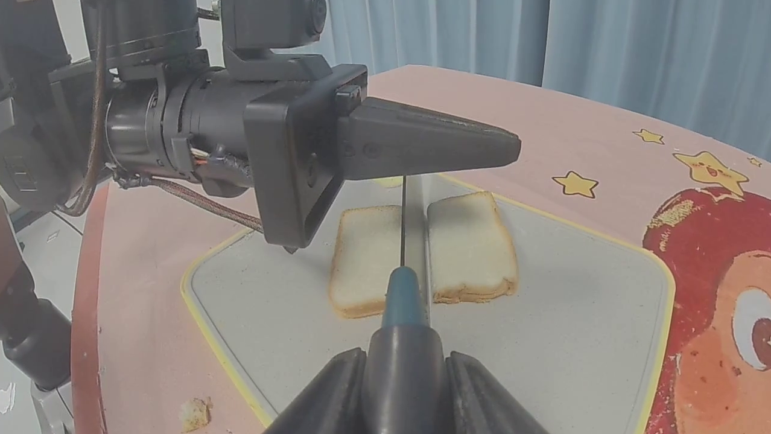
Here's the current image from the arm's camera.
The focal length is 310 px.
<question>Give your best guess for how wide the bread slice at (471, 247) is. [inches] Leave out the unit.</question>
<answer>1.9</answer>
